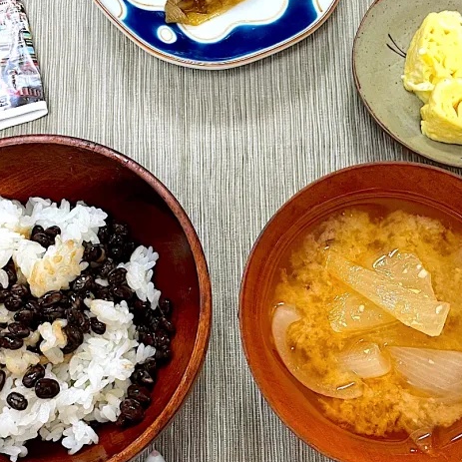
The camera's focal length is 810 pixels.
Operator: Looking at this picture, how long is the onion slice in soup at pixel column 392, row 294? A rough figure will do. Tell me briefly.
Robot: Somewhere around 6 cm.
